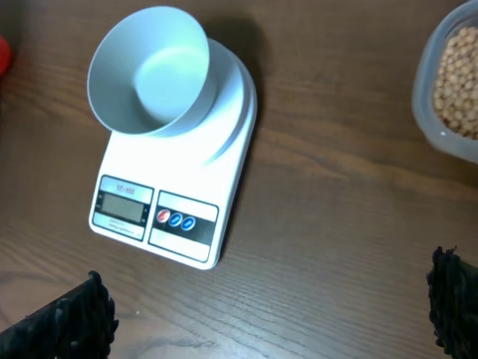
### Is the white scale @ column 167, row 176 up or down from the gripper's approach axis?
Down.

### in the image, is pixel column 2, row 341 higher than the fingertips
No.

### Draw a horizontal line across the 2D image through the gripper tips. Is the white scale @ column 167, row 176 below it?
No.

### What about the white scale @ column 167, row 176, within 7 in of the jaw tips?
No.

